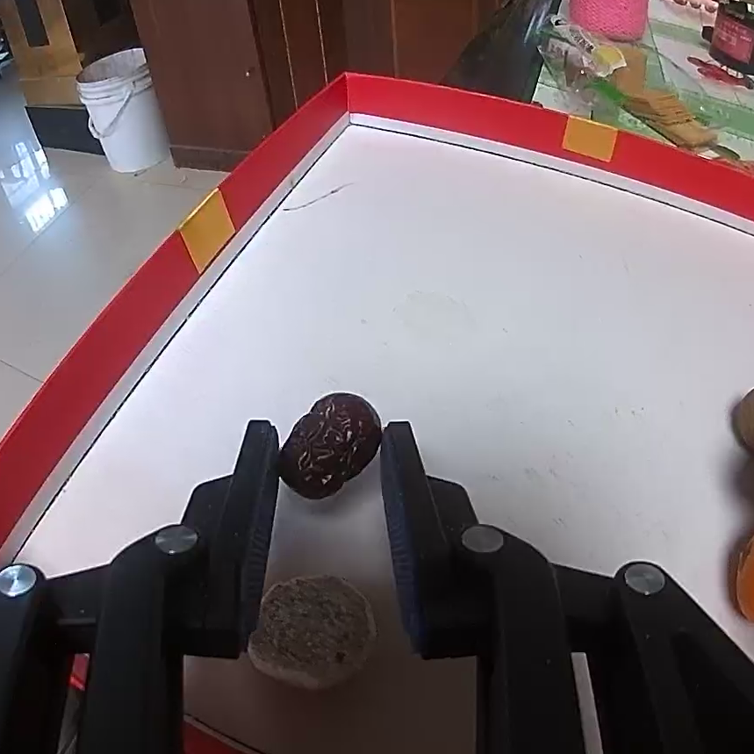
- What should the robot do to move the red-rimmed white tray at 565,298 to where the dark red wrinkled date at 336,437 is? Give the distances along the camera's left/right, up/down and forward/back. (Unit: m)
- 0.08 metres to the left, then 0.03 metres down, then 0.06 metres back
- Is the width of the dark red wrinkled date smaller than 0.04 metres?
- yes
